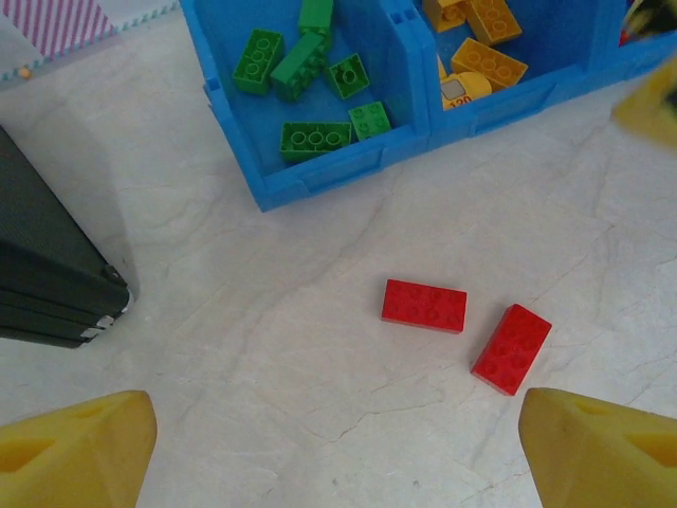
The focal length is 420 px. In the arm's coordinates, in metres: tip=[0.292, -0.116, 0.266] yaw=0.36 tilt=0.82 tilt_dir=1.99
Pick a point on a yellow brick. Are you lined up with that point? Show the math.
Yellow brick: pixel (504, 71)
Where the gripper would land if lowered vertically: (356, 411)
Gap right in the image ≈ 0.147 m
Gap up in the image ≈ 0.294 m
Image right, in the arm's axes = (cos(yaw), sin(yaw)) = (cos(0.36), sin(0.36)) = (0.936, 0.352)
Image up, in the arm's axes = (-sin(yaw), cos(yaw)) = (-0.352, 0.936)
Move = gap right × image right + gap up × image up = 0.147 × (0.936, 0.352) + 0.294 × (-0.352, 0.936) = (0.034, 0.327) m
New position = tip + move = (0.292, -0.116) + (0.034, 0.327) = (0.326, 0.211) m
Length of the move = √(0.034² + 0.327²) = 0.329 m
Lined up (within 0.02 m)? 0.329 ≥ 0.02, so no
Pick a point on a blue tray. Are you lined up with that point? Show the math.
Blue tray: pixel (572, 53)
Where the gripper would land if lowered vertically: (356, 411)
Gap right in the image ≈ 0.190 m
Gap up in the image ≈ 0.277 m
Image right, in the arm's axes = (cos(yaw), sin(yaw)) = (cos(0.36), sin(0.36)) = (0.936, 0.352)
Image up, in the arm's axes = (-sin(yaw), cos(yaw)) = (-0.352, 0.936)
Move = gap right × image right + gap up × image up = 0.190 × (0.936, 0.352) + 0.277 × (-0.352, 0.936) = (0.080, 0.326) m
New position = tip + move = (0.292, -0.116) + (0.080, 0.326) = (0.372, 0.210) m
Length of the move = √(0.080² + 0.326²) = 0.336 m
Lined up (within 0.02 m)? 0.336 ≥ 0.02, so no
